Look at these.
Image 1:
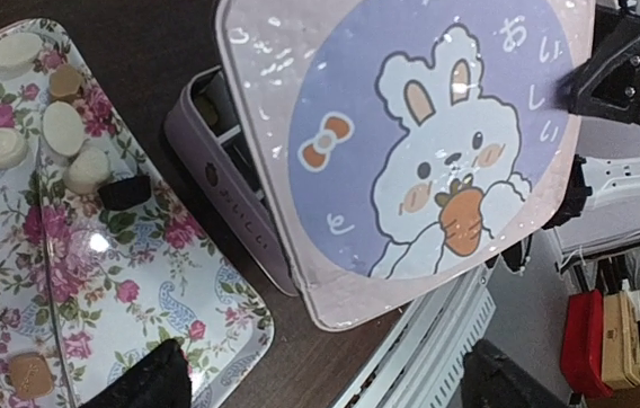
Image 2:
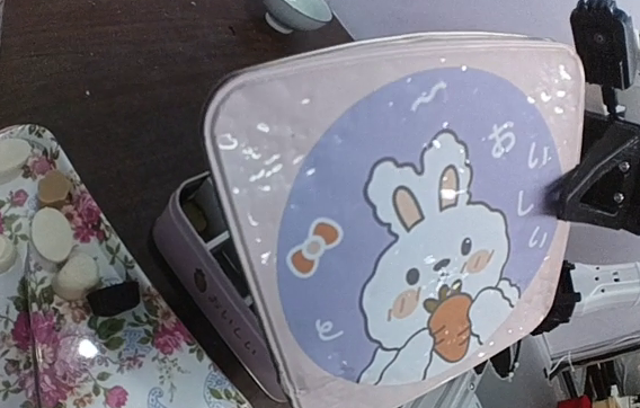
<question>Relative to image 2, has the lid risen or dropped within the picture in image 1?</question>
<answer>risen</answer>
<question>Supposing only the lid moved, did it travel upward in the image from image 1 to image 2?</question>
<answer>no</answer>
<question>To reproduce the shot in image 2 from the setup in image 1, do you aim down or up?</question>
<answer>up</answer>
